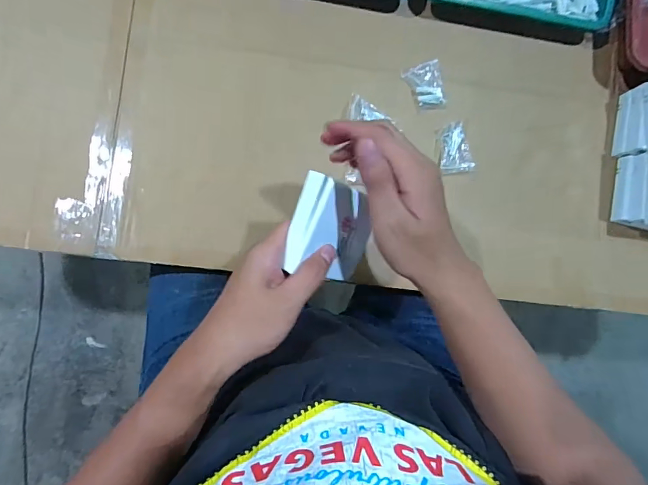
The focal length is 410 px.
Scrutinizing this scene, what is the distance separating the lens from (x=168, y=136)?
1.586ft

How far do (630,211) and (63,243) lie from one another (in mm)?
666

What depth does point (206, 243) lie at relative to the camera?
0.479 m

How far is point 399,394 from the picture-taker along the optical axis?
0.337m

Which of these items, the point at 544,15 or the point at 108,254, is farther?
the point at 544,15

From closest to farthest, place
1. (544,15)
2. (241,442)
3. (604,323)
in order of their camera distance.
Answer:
1. (241,442)
2. (544,15)
3. (604,323)

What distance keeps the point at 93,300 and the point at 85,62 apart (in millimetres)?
834

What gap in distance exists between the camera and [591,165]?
52.0 cm

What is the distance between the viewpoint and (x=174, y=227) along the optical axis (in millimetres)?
476

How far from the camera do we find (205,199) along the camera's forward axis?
487 mm

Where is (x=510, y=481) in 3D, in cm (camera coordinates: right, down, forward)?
(16.1, 20.6, 35.5)

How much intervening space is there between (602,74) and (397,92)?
0.911ft

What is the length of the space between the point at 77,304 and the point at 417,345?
103.6 centimetres

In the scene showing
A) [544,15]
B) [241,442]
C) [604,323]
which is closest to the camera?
[241,442]

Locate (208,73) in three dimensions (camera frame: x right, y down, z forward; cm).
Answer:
(-13.8, -20.4, 49.6)

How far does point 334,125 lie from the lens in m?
0.331

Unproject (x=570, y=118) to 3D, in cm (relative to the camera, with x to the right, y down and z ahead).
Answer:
(31.2, -15.8, 52.2)

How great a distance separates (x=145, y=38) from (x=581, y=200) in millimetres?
568

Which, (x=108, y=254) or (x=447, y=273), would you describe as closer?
(x=447, y=273)

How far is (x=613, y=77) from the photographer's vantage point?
0.534m

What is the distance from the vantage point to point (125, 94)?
0.481m

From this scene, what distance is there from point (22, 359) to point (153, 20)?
1.065m

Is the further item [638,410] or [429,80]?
[638,410]
